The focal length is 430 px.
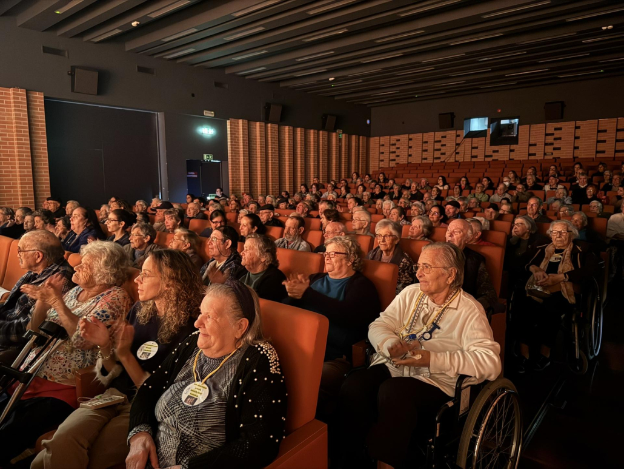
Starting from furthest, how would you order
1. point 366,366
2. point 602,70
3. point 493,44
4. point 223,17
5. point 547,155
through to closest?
1. point 547,155
2. point 602,70
3. point 493,44
4. point 223,17
5. point 366,366

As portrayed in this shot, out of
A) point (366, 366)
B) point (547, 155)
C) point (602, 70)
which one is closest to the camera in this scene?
point (366, 366)

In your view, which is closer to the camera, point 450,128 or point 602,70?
point 602,70

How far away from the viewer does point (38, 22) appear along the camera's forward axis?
25.4ft

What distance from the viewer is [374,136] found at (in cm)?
1764

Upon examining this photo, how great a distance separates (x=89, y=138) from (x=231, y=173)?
12.4ft

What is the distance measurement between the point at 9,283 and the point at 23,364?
1.77m

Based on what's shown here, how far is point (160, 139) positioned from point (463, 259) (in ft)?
33.3

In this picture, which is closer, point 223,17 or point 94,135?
point 223,17

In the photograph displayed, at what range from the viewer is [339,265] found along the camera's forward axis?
2623mm

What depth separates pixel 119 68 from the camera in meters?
9.56

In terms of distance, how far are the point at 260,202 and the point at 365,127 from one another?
913cm

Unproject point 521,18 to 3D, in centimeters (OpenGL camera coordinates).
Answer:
(367, 378, -749)

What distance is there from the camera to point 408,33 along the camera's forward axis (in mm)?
8320

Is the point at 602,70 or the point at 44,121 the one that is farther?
the point at 602,70

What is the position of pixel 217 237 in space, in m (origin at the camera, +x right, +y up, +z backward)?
(-0.75, -0.02, -3.38)

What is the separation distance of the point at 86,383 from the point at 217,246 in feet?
5.33

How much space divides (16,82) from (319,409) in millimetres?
9004

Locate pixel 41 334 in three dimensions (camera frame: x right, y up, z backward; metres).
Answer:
(-1.18, -0.43, -1.87)

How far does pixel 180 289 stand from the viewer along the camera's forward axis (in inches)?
79.7

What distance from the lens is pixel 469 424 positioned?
67.6 inches

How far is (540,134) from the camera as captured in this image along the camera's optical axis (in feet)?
47.4

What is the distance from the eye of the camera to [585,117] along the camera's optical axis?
13.7 metres
